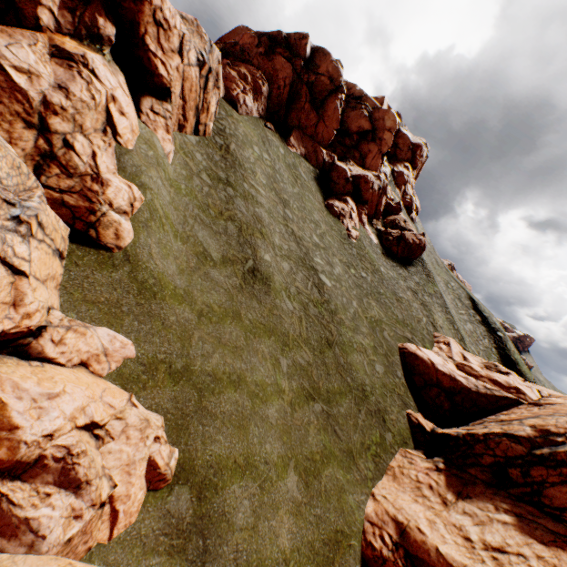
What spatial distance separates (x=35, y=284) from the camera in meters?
7.49

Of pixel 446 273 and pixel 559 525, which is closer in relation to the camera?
pixel 559 525

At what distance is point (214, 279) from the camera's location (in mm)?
16063

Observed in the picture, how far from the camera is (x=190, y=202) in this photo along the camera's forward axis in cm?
1728

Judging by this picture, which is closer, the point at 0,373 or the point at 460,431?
the point at 0,373

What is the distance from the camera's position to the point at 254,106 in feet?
103

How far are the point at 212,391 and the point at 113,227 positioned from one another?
789 cm

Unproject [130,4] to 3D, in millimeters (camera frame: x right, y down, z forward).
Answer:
(-7516, -13735, 14397)

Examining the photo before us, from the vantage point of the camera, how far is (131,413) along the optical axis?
9.65 metres

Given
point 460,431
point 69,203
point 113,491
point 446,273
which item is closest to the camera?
point 113,491

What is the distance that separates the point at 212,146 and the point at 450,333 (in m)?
34.2

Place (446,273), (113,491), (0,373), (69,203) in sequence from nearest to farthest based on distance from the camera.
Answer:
(0,373)
(113,491)
(69,203)
(446,273)

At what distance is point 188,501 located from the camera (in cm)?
1012

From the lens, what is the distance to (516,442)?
17.1 metres

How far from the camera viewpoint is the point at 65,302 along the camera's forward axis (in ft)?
31.9

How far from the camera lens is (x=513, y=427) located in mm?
18259

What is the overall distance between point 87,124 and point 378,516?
2303 centimetres

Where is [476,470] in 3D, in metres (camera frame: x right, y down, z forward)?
(11.35, 11.03, 17.09)

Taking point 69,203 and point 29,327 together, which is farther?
point 69,203

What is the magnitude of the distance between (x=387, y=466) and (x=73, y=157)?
75.6ft

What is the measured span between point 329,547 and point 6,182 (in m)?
18.2

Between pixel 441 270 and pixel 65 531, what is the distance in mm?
67525

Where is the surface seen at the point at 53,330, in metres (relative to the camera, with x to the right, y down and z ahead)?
(-6.64, 1.37, 8.36)
